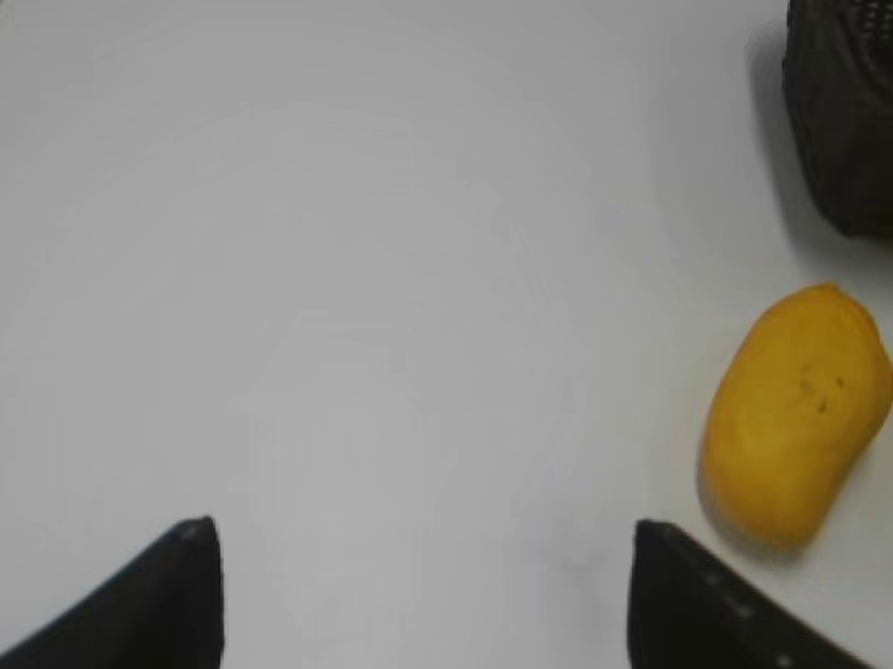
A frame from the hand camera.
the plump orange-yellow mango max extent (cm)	11.7
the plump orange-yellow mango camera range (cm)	33.7
